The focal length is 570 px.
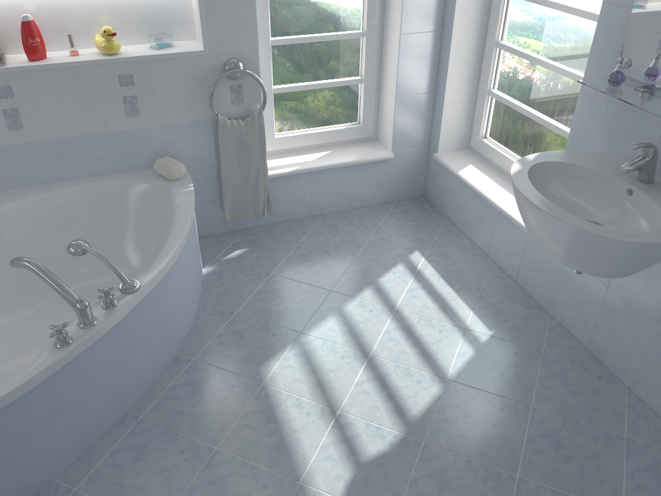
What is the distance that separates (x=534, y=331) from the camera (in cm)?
257

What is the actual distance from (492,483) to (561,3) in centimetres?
201

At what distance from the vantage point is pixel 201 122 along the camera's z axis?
2860 millimetres

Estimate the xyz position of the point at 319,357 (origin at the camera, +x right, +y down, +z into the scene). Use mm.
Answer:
(-45, 463, 2423)

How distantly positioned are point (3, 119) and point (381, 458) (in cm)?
215

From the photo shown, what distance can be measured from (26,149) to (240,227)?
1.14 metres

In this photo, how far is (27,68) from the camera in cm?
246

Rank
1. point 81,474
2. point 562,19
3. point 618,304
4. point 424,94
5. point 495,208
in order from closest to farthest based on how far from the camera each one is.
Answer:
point 81,474 < point 618,304 < point 562,19 < point 495,208 < point 424,94

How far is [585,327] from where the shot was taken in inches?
97.0

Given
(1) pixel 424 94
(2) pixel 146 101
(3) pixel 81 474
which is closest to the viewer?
(3) pixel 81 474

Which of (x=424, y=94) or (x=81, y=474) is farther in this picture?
(x=424, y=94)

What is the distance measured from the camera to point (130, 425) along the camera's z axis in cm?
212

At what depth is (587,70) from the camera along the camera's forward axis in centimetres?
218

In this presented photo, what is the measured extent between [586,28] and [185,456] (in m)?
2.33

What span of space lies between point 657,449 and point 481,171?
64.0 inches

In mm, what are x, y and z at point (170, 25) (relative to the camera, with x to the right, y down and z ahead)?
(-768, -1069, 2752)

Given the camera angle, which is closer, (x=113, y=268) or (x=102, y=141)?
(x=113, y=268)

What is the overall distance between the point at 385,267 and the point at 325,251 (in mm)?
342

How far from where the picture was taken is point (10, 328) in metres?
2.52

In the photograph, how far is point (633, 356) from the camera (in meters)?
2.24

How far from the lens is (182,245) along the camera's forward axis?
2.36 meters

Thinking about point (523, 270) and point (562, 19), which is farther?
point (523, 270)

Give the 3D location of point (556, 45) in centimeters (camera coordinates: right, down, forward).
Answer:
(102, -92, 260)
